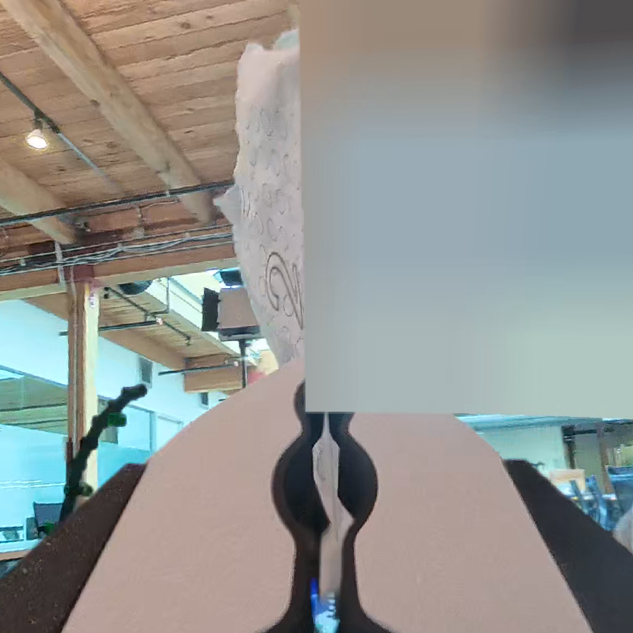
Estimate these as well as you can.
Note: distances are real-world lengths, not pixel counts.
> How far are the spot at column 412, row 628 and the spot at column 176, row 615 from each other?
approximately 3 centimetres
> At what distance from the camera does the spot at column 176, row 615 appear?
approximately 7 centimetres
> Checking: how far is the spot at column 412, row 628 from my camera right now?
approximately 7 centimetres
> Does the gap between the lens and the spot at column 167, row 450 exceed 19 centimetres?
nope
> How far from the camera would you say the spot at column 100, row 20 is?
approximately 353 centimetres
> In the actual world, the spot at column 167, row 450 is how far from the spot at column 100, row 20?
approximately 392 centimetres
